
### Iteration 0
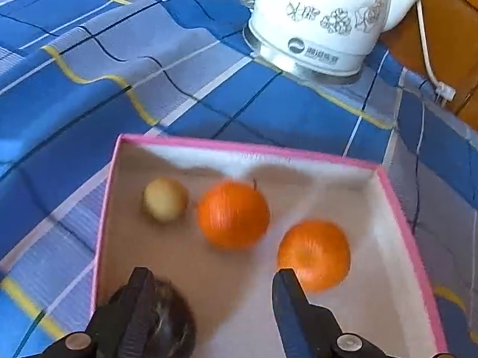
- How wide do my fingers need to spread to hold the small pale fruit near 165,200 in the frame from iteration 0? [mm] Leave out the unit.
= 25

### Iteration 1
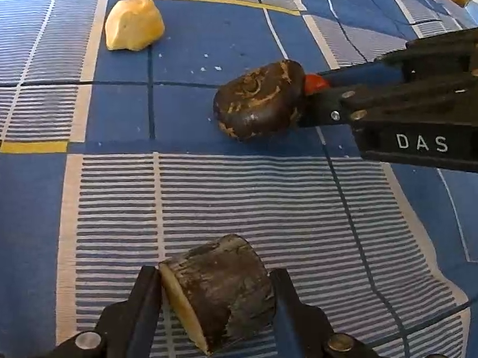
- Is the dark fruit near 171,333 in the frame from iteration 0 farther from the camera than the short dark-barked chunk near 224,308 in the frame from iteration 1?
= Yes
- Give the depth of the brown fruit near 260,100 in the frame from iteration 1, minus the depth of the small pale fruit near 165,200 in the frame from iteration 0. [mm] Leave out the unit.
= -31
